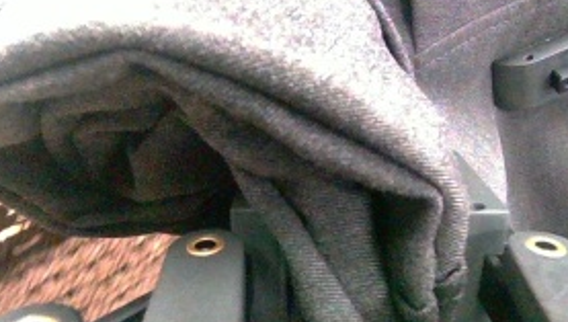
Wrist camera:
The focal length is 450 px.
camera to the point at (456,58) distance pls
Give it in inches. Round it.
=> Looks like 6 in.
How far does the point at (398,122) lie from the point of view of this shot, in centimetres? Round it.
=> About 7 cm from the camera.
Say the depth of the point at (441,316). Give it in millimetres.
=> About 81 mm from the camera.
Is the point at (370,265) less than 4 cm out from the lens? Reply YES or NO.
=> NO
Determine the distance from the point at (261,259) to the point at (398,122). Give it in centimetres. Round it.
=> Somewhere around 4 cm.
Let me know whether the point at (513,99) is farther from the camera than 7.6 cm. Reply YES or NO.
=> YES
